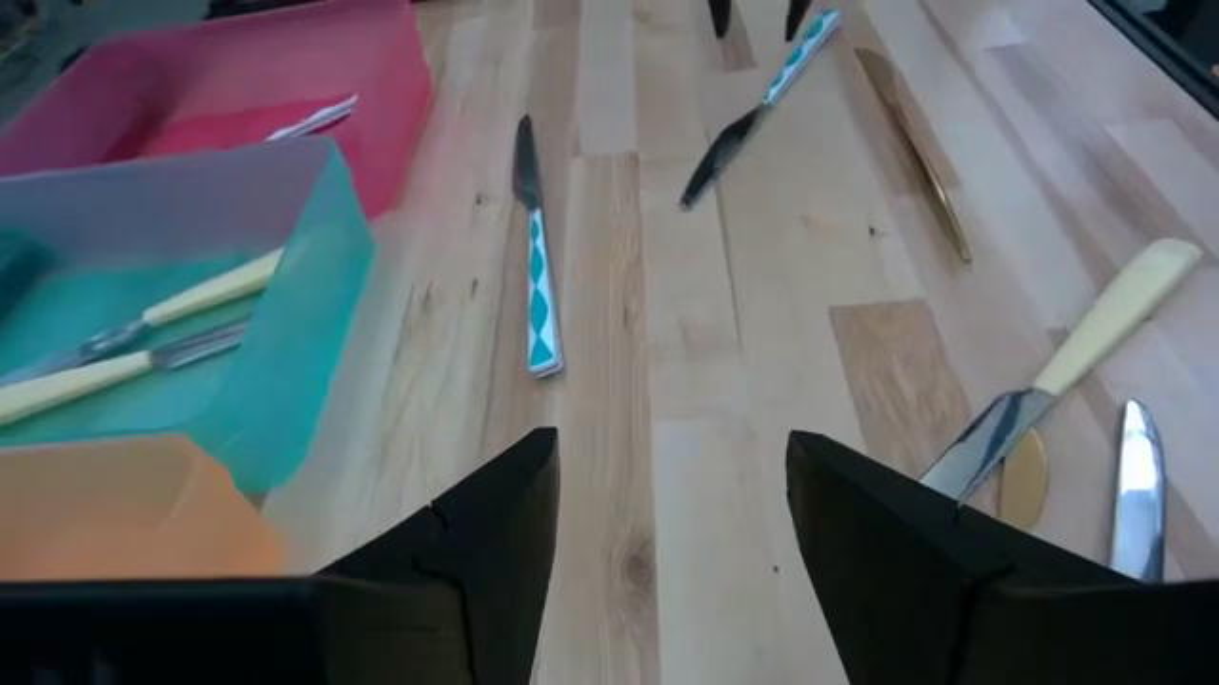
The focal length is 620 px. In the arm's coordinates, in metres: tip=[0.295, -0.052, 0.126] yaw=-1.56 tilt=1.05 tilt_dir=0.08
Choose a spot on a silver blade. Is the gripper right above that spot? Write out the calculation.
Silver blade: pixel (1136, 558)
Going straight down, the gripper lands at: (694, 649)
Offset right in the image ≈ 0.149 m
Offset up in the image ≈ 0.021 m
Image right, in the arm's axes = (cos(yaw), sin(yaw)) = (cos(-1.56), sin(-1.56)) = (0.011, -1.000)
Image up, in the arm's axes = (-sin(yaw), cos(yaw)) = (1.000, 0.011)
Move = offset right × image right + offset up × image up = 0.149 × (0.011, -1.000) + 0.021 × (1.000, 0.011) = (0.023, -0.149) m
New position = tip + move = (0.295, -0.052) + (0.023, -0.149) = (0.318, -0.201) m
Length of the move = √(0.023² + (-0.149)²) = 0.151 m
Lined up (within 0.02 m)? 0.151 ≥ 0.02, so no
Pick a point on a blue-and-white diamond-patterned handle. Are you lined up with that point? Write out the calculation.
Blue-and-white diamond-patterned handle: pixel (543, 316)
Going straight down, the gripper lands at: (694, 649)
Offset right in the image ≈ -0.061 m
Offset up in the image ≈ 0.149 m
Image right, in the arm's axes = (cos(yaw), sin(yaw)) = (cos(-1.56), sin(-1.56)) = (0.011, -1.000)
Image up, in the arm's axes = (-sin(yaw), cos(yaw)) = (1.000, 0.011)
Move = offset right × image right + offset up × image up = -0.061 × (0.011, -1.000) + 0.149 × (1.000, 0.011) = (0.148, 0.063) m
New position = tip + move = (0.295, -0.052) + (0.148, 0.063) = (0.443, 0.011) m
Length of the move = √(0.148² + 0.063²) = 0.161 m
Lined up (within 0.02 m)? 0.161 ≥ 0.02, so no
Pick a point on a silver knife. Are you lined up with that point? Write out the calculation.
Silver knife: pixel (1139, 288)
Going straight down, the gripper lands at: (694, 649)
Offset right in the image ≈ 0.202 m
Offset up in the image ≈ 0.133 m
Image right, in the arm's axes = (cos(yaw), sin(yaw)) = (cos(-1.56), sin(-1.56)) = (0.011, -1.000)
Image up, in the arm's axes = (-sin(yaw), cos(yaw)) = (1.000, 0.011)
Move = offset right × image right + offset up × image up = 0.202 × (0.011, -1.000) + 0.133 × (1.000, 0.011) = (0.135, -0.201) m
New position = tip + move = (0.295, -0.052) + (0.135, -0.201) = (0.430, -0.253) m
Length of the move = √(0.135² + (-0.201)²) = 0.242 m
Lined up (within 0.02 m)? 0.242 ≥ 0.02, so no
